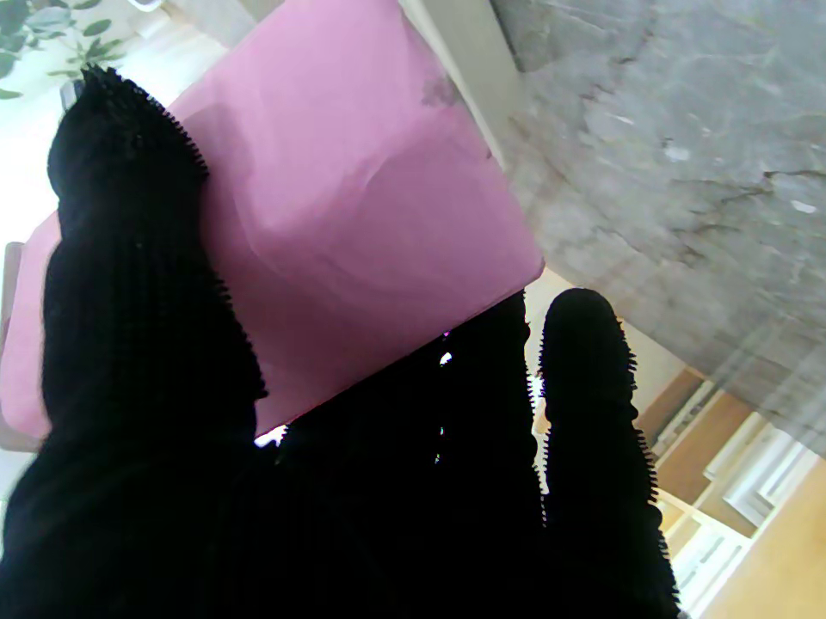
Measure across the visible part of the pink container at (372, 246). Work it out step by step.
True size ≈ 7.1 cm
Opposite edges: (236, 50), (408, 351)
Apparent size = √((408 − 236)² + (351 − 50)²) = 347 px
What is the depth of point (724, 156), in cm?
17.7
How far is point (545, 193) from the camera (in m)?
0.327
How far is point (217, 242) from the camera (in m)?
0.084
